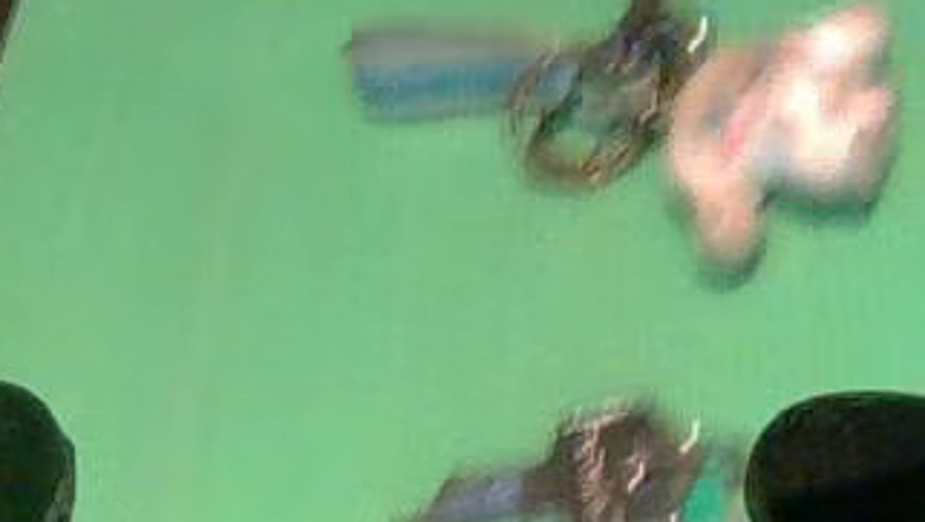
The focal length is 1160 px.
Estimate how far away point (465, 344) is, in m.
0.219
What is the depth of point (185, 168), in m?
0.272
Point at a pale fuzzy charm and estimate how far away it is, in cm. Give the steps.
Pixel: (791, 113)
Opposite edges: (671, 179), (894, 101)
Span in the image = √((894 − 671)² + (179 − 101)²) = 236 px
True span ≈ 3.8 cm
Distance = focal length × true span ÷ span in the image = 1160 × 3.8 ÷ 236 = 18.7 cm
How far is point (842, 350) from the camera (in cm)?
19.1
